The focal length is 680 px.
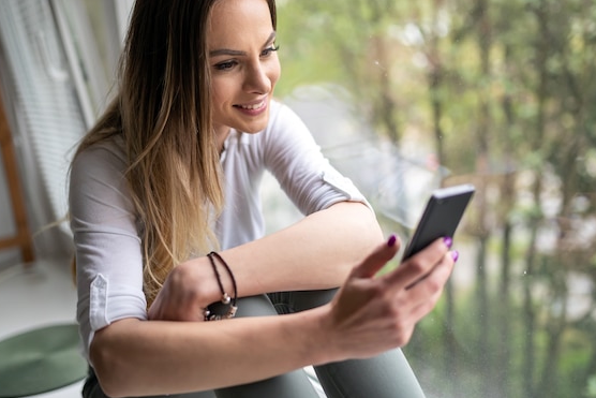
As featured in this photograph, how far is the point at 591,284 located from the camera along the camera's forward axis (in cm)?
104

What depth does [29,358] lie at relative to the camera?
1832 mm

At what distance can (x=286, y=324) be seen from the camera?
0.81m

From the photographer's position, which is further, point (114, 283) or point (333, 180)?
point (333, 180)

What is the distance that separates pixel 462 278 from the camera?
1276 millimetres

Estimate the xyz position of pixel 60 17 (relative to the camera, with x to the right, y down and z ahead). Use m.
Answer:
(-0.71, -0.55, 2.03)

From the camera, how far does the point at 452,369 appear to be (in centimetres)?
128

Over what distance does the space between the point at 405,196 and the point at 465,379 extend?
0.39 meters

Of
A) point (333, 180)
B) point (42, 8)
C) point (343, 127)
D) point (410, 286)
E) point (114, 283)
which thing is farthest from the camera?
point (42, 8)

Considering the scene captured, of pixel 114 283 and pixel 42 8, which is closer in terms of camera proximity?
pixel 114 283

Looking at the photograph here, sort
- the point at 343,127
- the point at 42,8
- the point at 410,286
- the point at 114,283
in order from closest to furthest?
1. the point at 410,286
2. the point at 114,283
3. the point at 343,127
4. the point at 42,8

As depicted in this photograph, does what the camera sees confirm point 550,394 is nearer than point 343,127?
Yes

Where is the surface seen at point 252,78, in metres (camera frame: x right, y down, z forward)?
(-0.07, -0.18, 1.01)

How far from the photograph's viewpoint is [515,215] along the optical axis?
3.82 feet

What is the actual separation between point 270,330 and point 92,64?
1.48 metres

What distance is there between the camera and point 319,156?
1.18 metres

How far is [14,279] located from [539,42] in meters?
2.10

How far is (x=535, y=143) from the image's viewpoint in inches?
43.6

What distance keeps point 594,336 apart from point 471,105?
44 cm

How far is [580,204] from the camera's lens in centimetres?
104

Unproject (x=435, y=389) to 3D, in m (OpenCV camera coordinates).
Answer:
(0.27, 0.37, 1.32)

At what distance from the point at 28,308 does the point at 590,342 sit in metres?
1.79

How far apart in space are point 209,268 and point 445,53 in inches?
25.5
